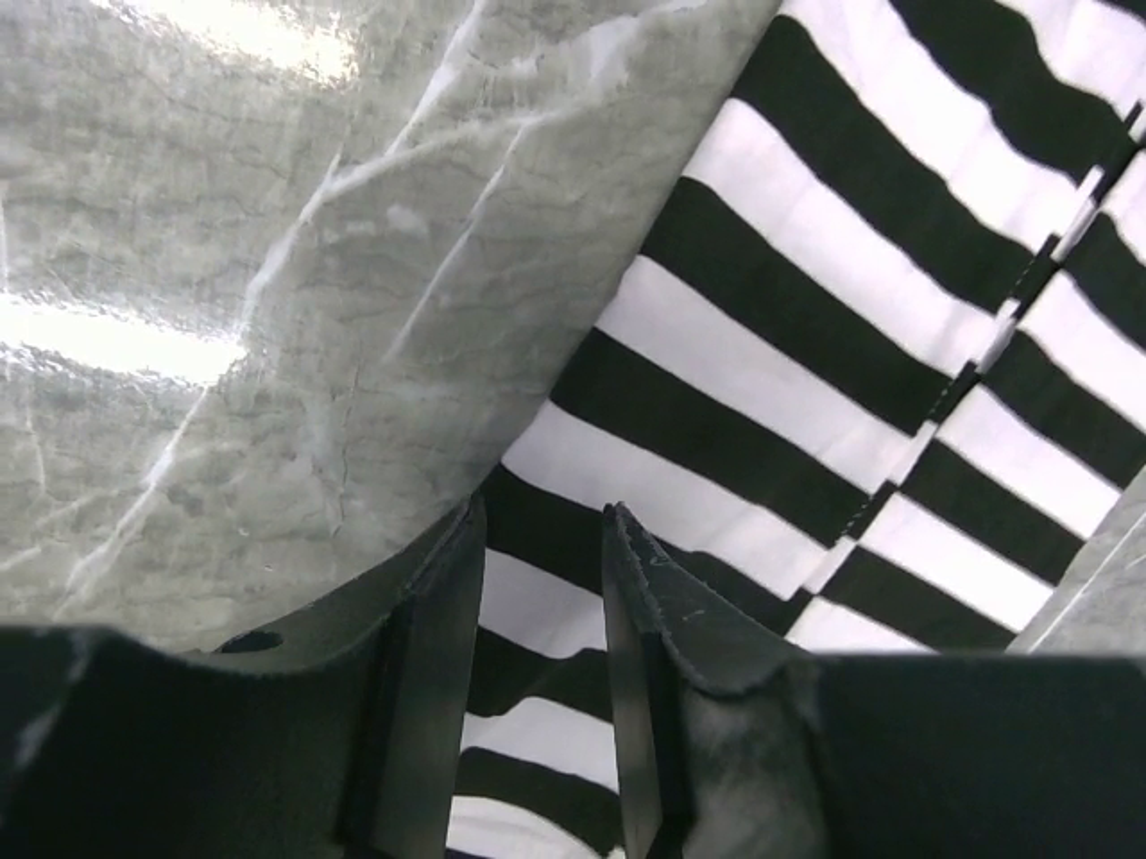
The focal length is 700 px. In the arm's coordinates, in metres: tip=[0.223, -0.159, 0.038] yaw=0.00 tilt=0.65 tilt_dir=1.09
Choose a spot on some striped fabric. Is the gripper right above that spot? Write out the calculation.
Striped fabric: pixel (856, 385)
Going straight down, the gripper lands at: (509, 470)
Gap right in the picture ~ 0.099 m
Gap up in the picture ~ 0.017 m
Picture right, in the arm's axes = (cos(yaw), sin(yaw)) = (cos(0.00), sin(0.00)) = (1.000, 0.000)
Picture up, in the arm's axes = (-sin(yaw), cos(yaw)) = (0.000, 1.000)
Move = gap right * picture right + gap up * picture up = 0.099 * (1.000, 0.000) + 0.017 * (0.000, 1.000) = (0.099, 0.017) m
New position = tip + move = (0.223, -0.159) + (0.099, 0.017) = (0.322, -0.142) m
Distance to move = sqrt(0.099**2 + 0.017**2) = 0.100 m
Lined up (within 0.02 m)? 0.100 >= 0.02, so no
